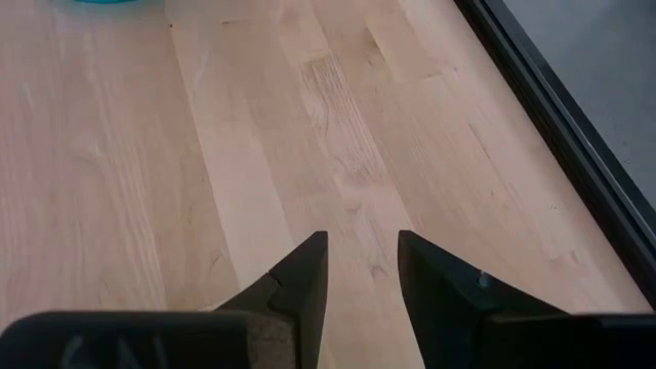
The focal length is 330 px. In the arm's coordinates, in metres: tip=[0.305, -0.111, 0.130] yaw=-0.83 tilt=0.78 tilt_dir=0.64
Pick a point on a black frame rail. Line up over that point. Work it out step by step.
Black frame rail: at (622, 211)
Where the gripper would land: (326, 291)
Gap right in the image ≈ 0.246 m
Gap up in the image ≈ 0.064 m
Image right, in the arm's axes = (cos(yaw), sin(yaw)) = (cos(-0.83), sin(-0.83)) = (0.675, -0.738)
Image up, in the arm's axes = (-sin(yaw), cos(yaw)) = (0.738, 0.675)
Move = gap right × image right + gap up × image up = 0.246 × (0.675, -0.738) + 0.064 × (0.738, 0.675) = (0.213, -0.138) m
Target = tip + move = (0.305, -0.111) + (0.213, -0.138) = (0.518, -0.249) m
Distance to move = √(0.213² + (-0.138)²) = 0.254 m
Lined up already (within 0.02 m)? 0.254 ≥ 0.02, so no
